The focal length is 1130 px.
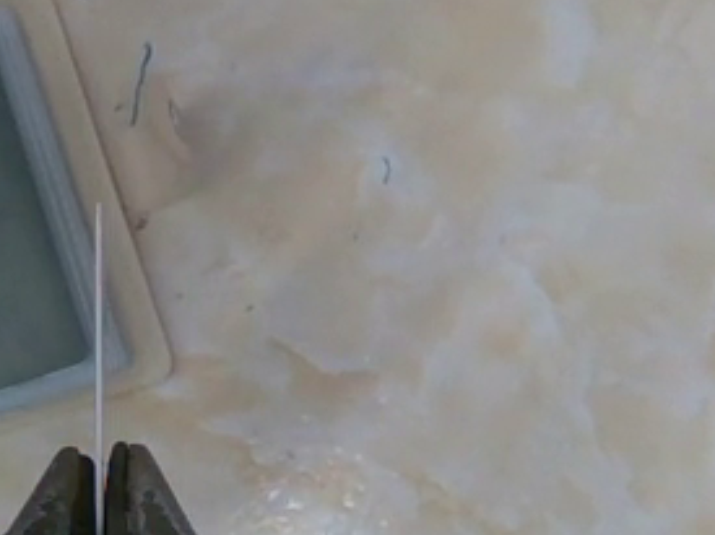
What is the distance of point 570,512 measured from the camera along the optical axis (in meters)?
0.298

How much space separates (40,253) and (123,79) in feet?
0.171

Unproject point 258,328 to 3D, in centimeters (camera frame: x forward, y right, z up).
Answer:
(28.7, -2.6, -1.6)

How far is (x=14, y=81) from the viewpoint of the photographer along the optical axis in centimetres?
26.7

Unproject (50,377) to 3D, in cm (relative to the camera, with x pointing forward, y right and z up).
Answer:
(26.2, -7.4, -2.6)

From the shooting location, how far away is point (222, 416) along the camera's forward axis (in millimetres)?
283

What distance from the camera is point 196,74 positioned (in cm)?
28.9

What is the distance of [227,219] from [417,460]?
7.8cm

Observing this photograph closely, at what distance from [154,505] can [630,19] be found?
0.767ft

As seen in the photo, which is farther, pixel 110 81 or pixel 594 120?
pixel 594 120

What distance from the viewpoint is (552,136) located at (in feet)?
1.002

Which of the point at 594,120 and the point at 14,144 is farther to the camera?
the point at 594,120

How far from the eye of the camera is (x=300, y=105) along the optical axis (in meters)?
0.293

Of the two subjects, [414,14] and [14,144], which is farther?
[414,14]

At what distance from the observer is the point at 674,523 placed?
303mm

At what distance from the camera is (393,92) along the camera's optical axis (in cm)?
29.8

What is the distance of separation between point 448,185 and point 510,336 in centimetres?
4.2

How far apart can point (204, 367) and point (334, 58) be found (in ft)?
0.283

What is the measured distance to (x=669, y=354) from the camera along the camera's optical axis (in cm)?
30.7

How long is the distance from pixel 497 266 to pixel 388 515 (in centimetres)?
6.9

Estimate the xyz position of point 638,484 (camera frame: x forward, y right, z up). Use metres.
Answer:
(0.302, 0.069, -0.056)
